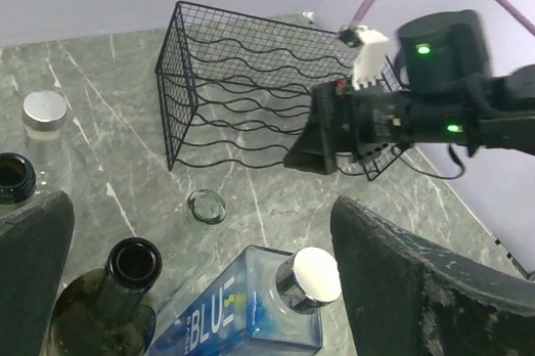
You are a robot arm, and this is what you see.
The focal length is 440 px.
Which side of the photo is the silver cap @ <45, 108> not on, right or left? right
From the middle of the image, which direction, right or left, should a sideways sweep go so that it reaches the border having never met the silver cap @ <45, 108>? right
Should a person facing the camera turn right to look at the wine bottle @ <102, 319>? yes
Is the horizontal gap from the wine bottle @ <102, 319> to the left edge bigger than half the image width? no
